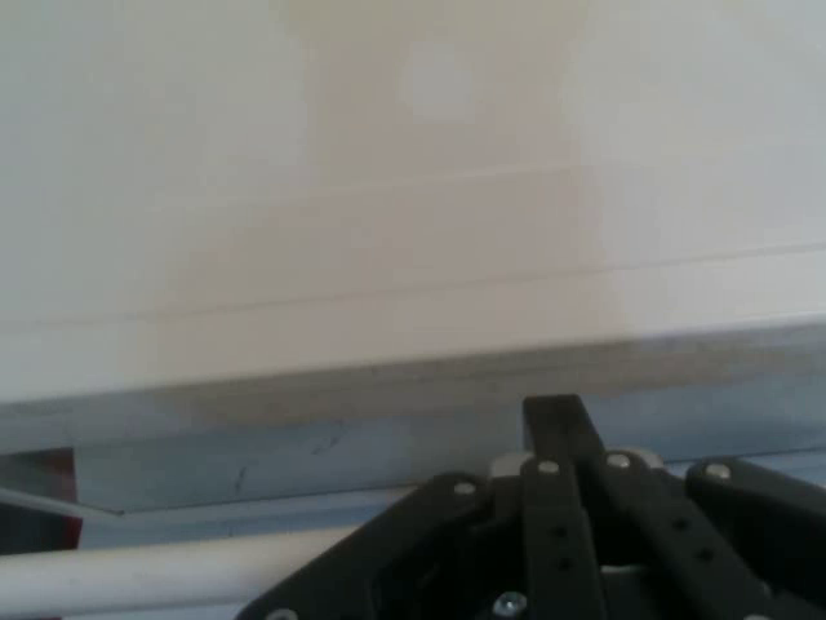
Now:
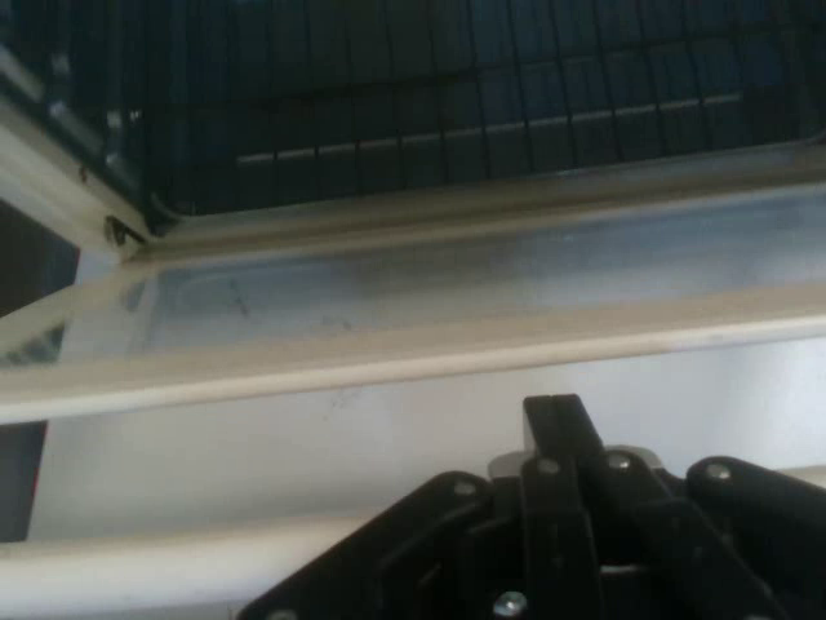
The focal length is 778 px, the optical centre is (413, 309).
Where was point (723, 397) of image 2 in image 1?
out of view
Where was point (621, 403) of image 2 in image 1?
out of view
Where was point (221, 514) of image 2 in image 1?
out of view
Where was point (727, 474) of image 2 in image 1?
on the gripper
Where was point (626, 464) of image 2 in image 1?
on the gripper
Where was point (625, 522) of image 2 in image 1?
on the gripper
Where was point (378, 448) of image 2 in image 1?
out of view
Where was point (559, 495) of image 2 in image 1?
on the gripper
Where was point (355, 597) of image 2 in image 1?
on the gripper
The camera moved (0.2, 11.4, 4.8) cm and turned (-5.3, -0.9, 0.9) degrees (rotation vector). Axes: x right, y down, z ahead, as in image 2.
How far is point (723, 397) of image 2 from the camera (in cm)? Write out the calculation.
In image 1: out of view, so can't triangulate
Depth: about 41.9 cm
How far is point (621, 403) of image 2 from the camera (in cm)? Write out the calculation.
In image 1: out of view, so can't triangulate
Depth: about 42.3 cm
